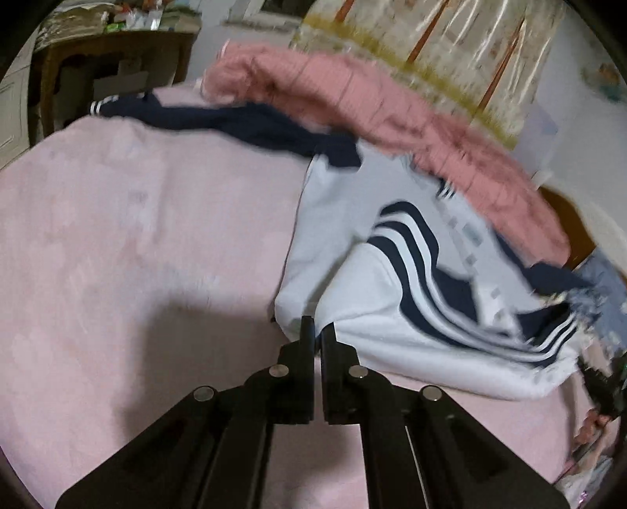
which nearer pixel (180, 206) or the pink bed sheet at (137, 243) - the pink bed sheet at (137, 243)
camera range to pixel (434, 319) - 19.0 cm
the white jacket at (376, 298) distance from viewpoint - 16.5 cm
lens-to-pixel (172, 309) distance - 12.6 cm
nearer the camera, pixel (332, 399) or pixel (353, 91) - pixel (332, 399)
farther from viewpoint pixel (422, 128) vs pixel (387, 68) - pixel (387, 68)
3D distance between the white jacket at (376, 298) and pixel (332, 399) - 10.5 cm
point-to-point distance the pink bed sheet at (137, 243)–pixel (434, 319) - 25.2 cm
